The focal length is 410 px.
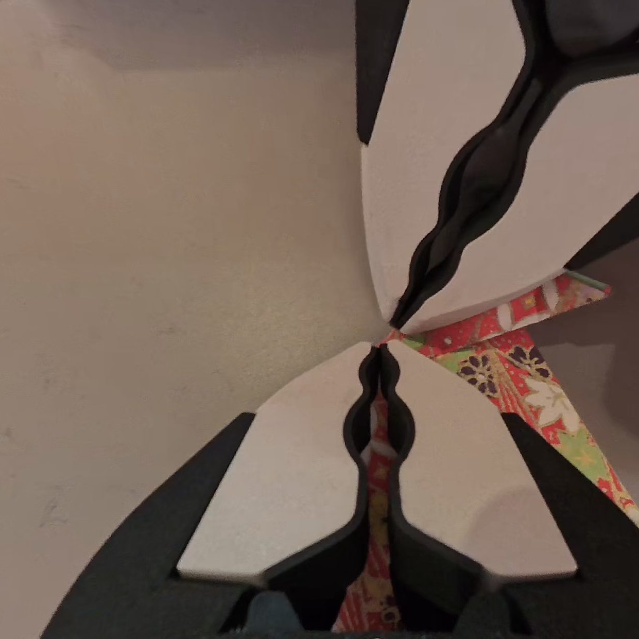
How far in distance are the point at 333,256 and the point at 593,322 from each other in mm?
95

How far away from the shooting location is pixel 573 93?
8.2cm

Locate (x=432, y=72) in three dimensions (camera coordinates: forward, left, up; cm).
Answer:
(9.4, -2.5, 5.1)

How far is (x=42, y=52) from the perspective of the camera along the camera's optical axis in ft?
0.69

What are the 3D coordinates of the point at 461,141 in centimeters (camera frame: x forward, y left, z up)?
(9.8, -3.3, 4.0)

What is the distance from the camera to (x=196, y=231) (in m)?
0.17

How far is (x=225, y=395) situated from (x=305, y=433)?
0.07m

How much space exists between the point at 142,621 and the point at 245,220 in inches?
5.42

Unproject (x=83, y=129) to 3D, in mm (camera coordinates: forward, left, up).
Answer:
(197, 92, 73)

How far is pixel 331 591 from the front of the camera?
67 mm

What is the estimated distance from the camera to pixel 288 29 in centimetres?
19.0

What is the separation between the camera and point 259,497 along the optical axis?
0.241 feet

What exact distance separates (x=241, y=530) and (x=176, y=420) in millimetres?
93

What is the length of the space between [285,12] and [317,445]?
184mm

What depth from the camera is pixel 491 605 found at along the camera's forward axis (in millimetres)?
50

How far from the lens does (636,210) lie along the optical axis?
3.35 inches

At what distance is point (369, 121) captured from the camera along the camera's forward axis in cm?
10.6
